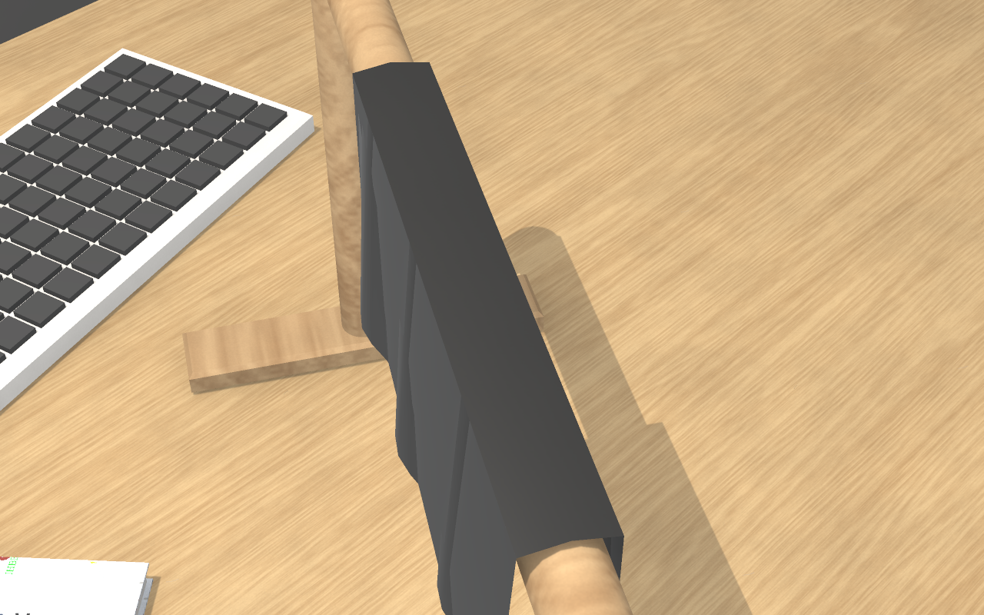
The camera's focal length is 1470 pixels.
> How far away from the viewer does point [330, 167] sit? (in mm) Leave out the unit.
592
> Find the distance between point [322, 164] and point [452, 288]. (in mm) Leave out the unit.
408
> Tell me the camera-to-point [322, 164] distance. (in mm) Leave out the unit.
765
